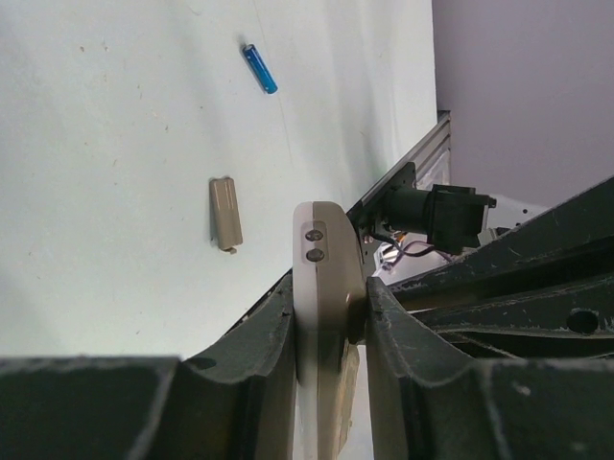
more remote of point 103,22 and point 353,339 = point 103,22
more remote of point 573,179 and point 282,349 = point 573,179
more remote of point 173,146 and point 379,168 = point 379,168
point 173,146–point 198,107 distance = 3.6 cm
